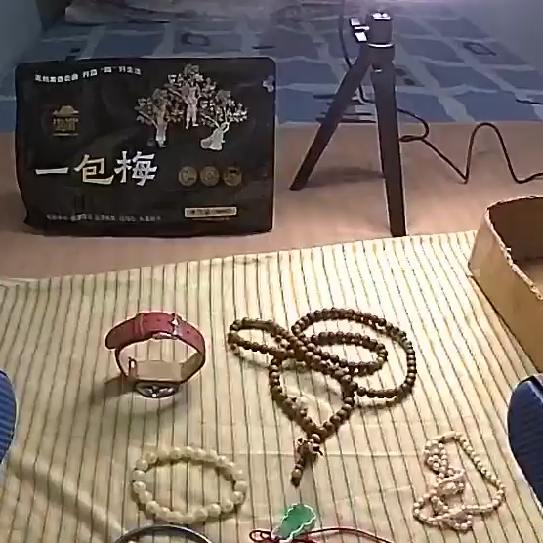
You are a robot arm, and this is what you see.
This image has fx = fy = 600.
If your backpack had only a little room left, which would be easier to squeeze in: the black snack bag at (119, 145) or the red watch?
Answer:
the red watch
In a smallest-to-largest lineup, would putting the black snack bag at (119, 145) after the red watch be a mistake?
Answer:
no
